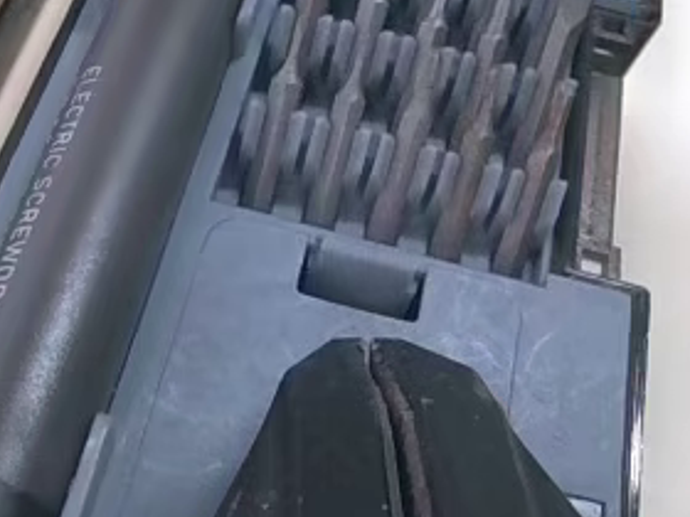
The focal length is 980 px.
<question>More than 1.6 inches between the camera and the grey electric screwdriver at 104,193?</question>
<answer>Yes</answer>
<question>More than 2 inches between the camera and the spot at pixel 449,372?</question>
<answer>Yes</answer>
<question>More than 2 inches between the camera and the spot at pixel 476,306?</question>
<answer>Yes</answer>
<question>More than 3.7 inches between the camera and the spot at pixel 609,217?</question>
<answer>Yes</answer>
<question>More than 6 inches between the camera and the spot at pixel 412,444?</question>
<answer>No</answer>
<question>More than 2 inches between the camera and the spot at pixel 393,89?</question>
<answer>Yes</answer>
